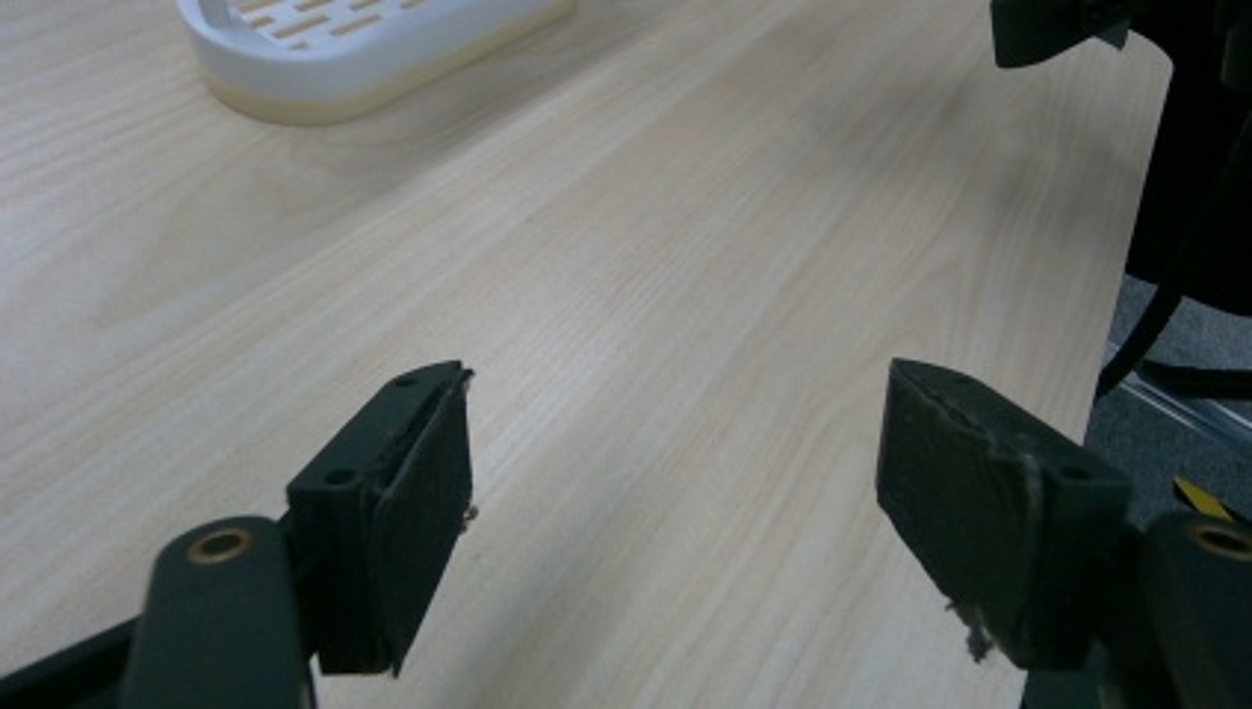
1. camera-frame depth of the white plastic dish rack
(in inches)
7.6 inches.
